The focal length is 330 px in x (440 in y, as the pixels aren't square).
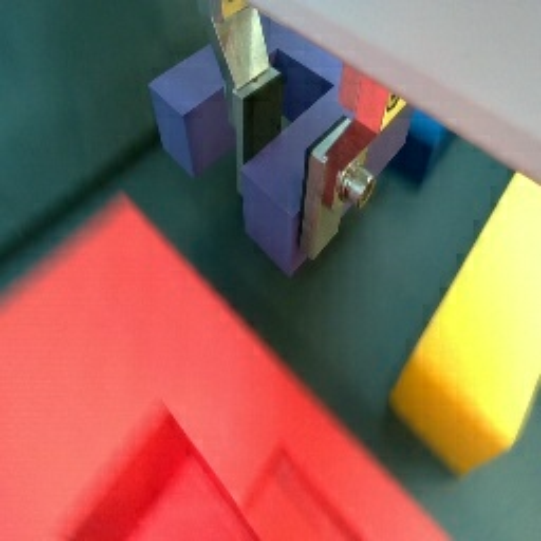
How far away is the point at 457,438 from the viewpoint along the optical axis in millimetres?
126

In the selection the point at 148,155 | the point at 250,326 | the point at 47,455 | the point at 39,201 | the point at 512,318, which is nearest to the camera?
the point at 47,455

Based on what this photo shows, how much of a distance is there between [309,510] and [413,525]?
27 mm

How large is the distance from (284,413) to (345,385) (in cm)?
6.8

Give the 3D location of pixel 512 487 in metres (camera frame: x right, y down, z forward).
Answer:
(0.102, 0.066, 0.134)

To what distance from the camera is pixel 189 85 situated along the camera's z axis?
0.601 ft

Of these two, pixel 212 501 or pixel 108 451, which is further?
pixel 212 501

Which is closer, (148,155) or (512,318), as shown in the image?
(512,318)

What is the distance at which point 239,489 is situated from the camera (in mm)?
87

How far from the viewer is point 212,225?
7.99 inches

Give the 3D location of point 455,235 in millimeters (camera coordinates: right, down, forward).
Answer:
(114, -17, 195)

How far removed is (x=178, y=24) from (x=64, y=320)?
19.9cm

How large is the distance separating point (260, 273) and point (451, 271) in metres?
0.11

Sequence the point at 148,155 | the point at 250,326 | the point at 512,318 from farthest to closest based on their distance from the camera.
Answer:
1. the point at 148,155
2. the point at 250,326
3. the point at 512,318

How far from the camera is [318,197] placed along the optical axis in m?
0.13

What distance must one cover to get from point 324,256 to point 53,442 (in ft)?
0.47

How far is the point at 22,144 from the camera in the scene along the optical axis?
0.19 m

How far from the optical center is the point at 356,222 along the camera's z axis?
0.20 metres

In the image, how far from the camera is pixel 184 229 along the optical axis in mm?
201

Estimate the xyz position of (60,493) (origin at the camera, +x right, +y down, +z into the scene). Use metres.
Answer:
(-0.054, 0.044, 0.087)

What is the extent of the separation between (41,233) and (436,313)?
0.22 m

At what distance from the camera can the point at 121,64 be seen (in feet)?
0.73

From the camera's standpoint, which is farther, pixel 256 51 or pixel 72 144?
pixel 72 144
